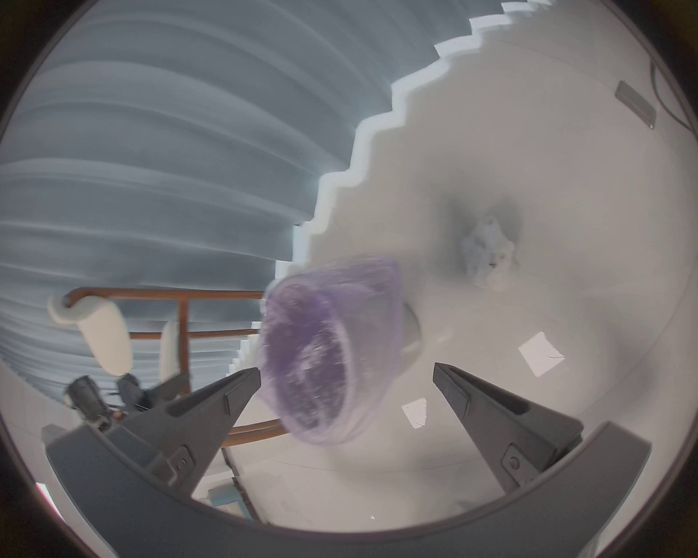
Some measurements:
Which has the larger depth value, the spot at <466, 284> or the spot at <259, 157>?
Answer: The spot at <259, 157>
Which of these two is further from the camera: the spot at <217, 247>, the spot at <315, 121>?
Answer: The spot at <217, 247>
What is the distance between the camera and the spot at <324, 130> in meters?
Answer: 0.43m
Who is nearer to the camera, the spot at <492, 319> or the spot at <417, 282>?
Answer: The spot at <492, 319>
